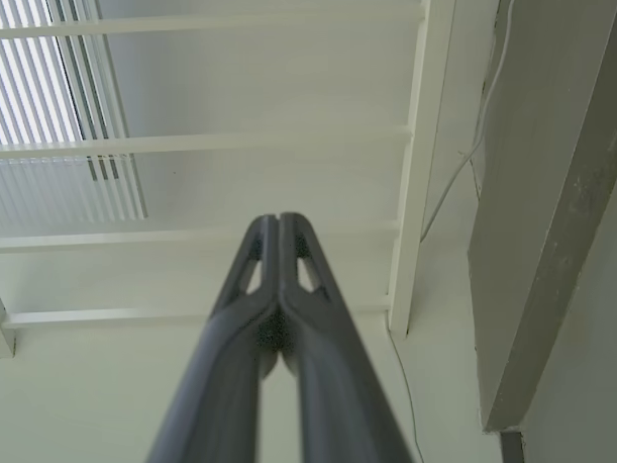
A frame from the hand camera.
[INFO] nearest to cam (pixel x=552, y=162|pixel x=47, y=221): Pixel x=552, y=162.
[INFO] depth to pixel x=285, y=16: 26.6 inches.
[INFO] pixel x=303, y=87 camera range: 38.8 inches.
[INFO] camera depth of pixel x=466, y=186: 42.8 inches.
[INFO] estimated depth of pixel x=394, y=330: 41.7 inches.
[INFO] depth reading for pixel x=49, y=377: 40.6 inches.
